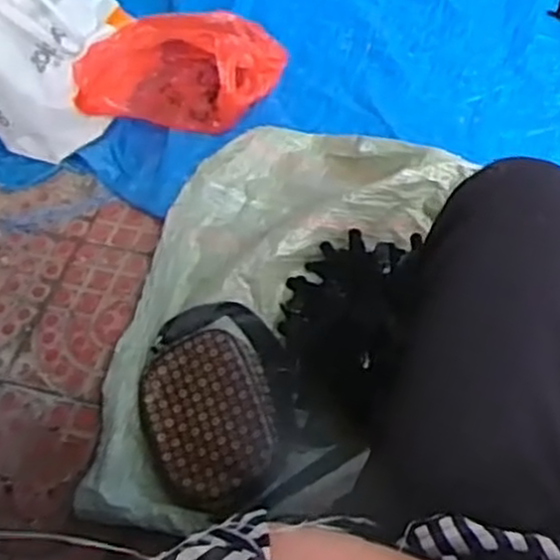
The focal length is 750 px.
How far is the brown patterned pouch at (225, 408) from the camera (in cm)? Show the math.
Edge pixels: (216, 303), (216, 515)
Actual size: about 27.7 cm
Size in pixels = 515 - 303 = 212 px
Distance from the camera = focal length * actual size / size in pixels = 750 * 27.7 / 212 = 98.0 cm
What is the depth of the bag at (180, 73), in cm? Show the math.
Edge pixels: (72, 66), (285, 66)
Actual size: about 35.7 cm
Size in pixels = 285 - 72 = 213 px
Distance from the camera = focal length * actual size / size in pixels = 750 * 35.7 / 213 = 125.7 cm
